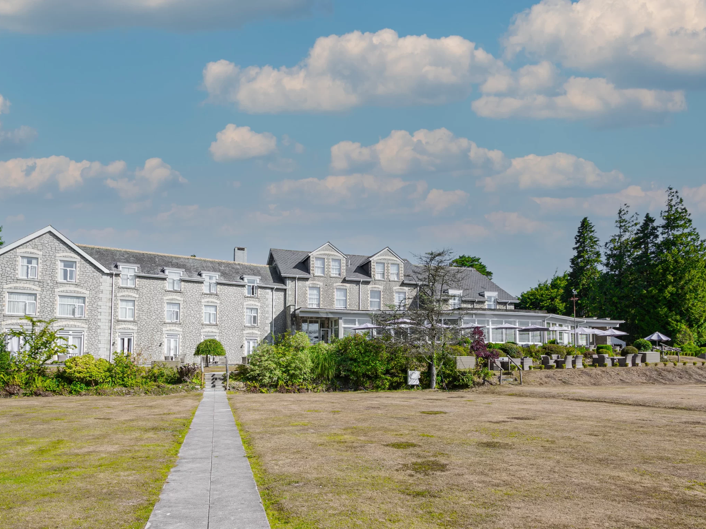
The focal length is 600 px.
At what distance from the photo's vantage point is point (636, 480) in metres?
8.93

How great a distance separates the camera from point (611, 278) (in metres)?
70.1

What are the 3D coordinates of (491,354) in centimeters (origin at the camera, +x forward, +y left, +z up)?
(3537, -819, -535)

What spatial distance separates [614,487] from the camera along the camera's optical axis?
8.49m

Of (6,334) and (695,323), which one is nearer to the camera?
(6,334)

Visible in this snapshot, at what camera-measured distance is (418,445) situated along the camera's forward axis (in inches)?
477

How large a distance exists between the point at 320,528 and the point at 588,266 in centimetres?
7718

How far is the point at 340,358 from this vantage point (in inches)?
1155

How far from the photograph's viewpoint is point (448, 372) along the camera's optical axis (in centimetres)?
2979

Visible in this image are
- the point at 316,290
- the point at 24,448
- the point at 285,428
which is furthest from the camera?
the point at 316,290

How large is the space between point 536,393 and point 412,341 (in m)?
6.28

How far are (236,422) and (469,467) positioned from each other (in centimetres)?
796

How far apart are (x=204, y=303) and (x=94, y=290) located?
27.6 ft

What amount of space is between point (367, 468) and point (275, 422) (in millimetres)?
6681

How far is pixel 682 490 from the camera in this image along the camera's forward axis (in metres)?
8.40

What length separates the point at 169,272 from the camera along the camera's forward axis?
1809 inches

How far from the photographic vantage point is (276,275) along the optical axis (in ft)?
171

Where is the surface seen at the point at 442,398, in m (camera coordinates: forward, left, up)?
(24.28, -3.64, -5.46)

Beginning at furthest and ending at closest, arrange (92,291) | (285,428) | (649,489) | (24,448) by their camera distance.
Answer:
(92,291)
(285,428)
(24,448)
(649,489)

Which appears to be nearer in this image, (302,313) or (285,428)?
(285,428)

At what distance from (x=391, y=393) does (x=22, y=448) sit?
17923mm

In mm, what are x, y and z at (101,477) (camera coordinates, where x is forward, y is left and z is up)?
(9137, 3839, -3256)

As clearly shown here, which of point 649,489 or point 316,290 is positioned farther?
point 316,290
